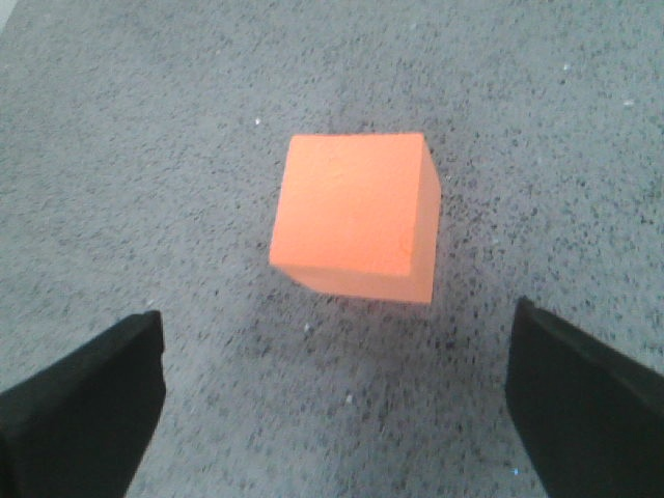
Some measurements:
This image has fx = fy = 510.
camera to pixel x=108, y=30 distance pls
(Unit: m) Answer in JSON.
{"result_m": 0.383}
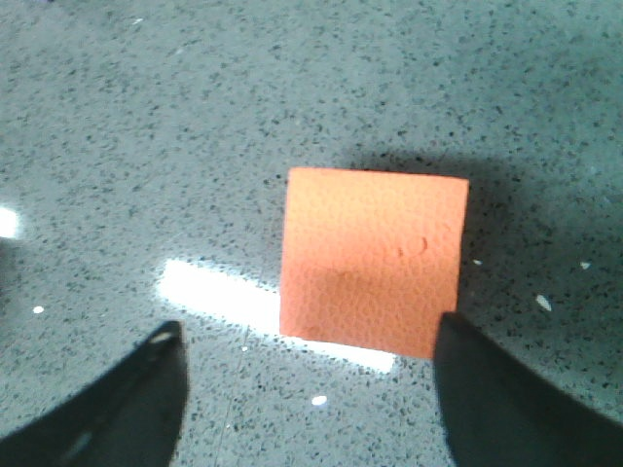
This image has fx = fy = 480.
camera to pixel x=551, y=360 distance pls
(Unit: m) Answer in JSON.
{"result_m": 0.202}
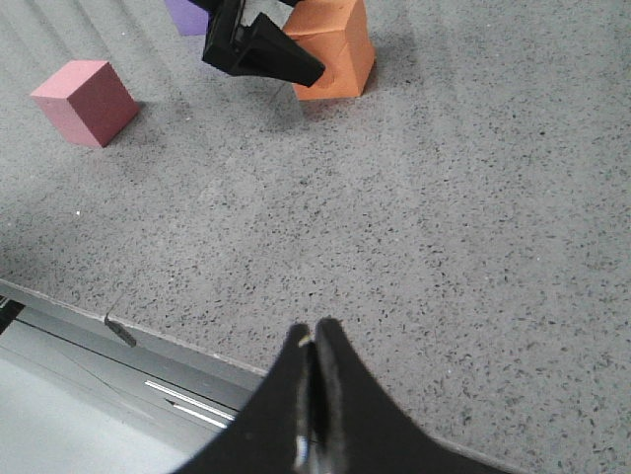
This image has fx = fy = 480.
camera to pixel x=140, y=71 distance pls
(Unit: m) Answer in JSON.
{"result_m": 0.569}
